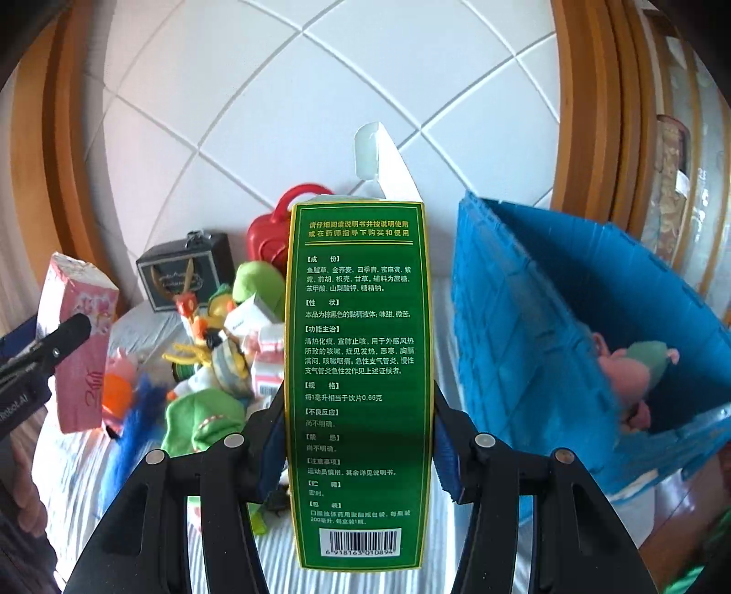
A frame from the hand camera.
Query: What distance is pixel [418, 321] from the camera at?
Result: The camera is 9.9 cm from pixel [418, 321].
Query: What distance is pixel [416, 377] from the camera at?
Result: The camera is 9.6 cm from pixel [416, 377].
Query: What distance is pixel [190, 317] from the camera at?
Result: The camera is 51.9 cm from pixel [190, 317].
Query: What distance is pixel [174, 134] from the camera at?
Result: The camera is 51.9 cm from pixel [174, 134].
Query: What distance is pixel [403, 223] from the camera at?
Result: The camera is 10.4 cm from pixel [403, 223].
